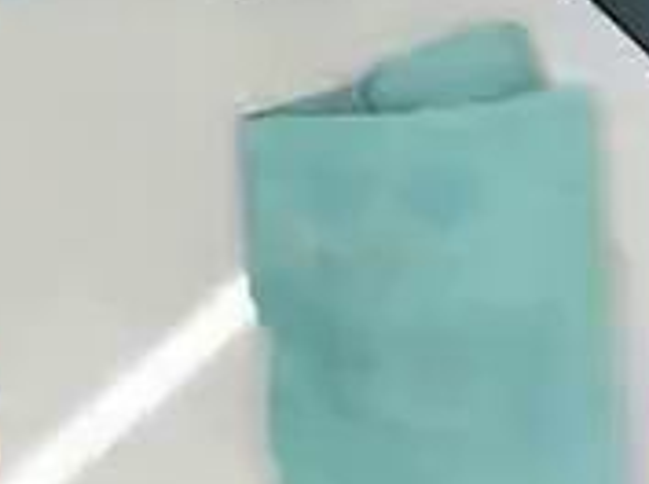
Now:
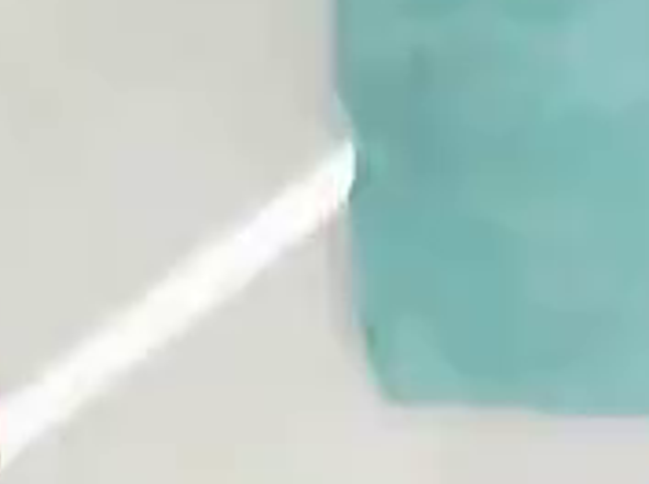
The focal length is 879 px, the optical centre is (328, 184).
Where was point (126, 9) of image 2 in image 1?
[46, 206]
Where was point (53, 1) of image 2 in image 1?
out of view
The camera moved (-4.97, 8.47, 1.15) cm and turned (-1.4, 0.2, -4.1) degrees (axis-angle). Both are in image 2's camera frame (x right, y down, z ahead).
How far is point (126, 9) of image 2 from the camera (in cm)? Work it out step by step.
In image 1: (46, 206)
Lens distortion: small
With the camera's turn undone = (46, 206) rotated by (1.4, -0.2, 4.1) degrees = (43, 164)
Parallax in y = 164 - 9 = 155 px
Pixels from centre = 164 - 184 = -20 px
Depth = (focal length * move down - pixels from centre * move ahead) / parallax = (879 * 8.47 - (-20) * 1.15) / 155 = (7445.13 - (-23)) / 155 = 7468.13 / 155 = 48.2 cm
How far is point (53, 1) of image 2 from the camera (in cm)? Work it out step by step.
In image 1: out of view, so can't triangulate
Depth ~ 49.1 cm
